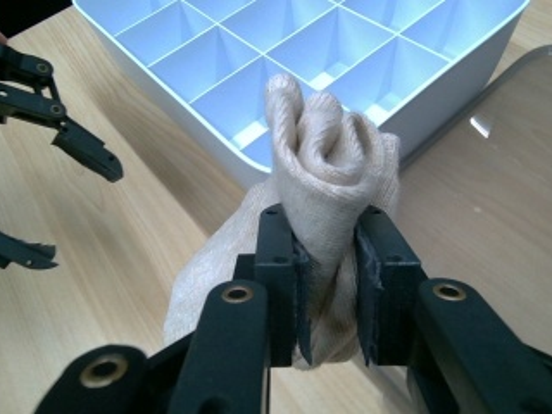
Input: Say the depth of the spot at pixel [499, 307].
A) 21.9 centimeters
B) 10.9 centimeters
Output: A) 21.9 centimeters
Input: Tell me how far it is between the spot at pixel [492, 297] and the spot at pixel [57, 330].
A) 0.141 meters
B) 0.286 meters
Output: B) 0.286 meters
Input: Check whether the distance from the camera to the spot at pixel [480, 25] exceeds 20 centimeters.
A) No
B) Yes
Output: B) Yes
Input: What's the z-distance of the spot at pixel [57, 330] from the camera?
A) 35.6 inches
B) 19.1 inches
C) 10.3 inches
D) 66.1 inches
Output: C) 10.3 inches
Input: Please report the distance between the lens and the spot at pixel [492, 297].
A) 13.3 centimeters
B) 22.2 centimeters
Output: B) 22.2 centimeters
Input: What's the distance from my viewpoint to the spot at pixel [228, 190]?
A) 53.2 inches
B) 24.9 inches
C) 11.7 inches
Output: C) 11.7 inches
